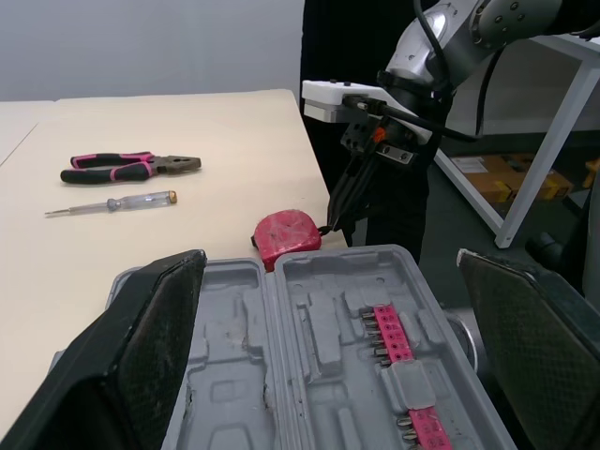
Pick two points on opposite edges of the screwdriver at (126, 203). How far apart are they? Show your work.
True size ≈ 13.3 cm
Opposite edges: (45, 215), (176, 197)
Size in the image = √((176 − 45)² + (215 − 197)²) = 132 px
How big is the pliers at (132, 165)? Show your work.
True size ≈ 15.2 cm
Opposite edges: (62, 171), (200, 161)
Size in the image = √((200 − 62)² + (171 − 161)²) = 138 px
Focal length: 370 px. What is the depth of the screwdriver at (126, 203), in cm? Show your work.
Distance = focal length × true size ÷ size in the image = 370 × 13.3 ÷ 132 = 37.3 cm
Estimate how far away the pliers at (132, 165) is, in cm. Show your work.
Distance = focal length × true size ÷ size in the image = 370 × 15.2 ÷ 138 = 40.8 cm
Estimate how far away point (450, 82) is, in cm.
29.5
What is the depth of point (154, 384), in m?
0.07
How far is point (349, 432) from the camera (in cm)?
21.9
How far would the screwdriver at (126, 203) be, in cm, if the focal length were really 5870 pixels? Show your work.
Distance = focal length × true size ÷ size in the image = 5870 × 13.3 ÷ 132 = 591.4 cm
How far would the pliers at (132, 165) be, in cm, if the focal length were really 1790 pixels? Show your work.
Distance = focal length × true size ÷ size in the image = 1790 × 15.2 ÷ 138 = 197.2 cm
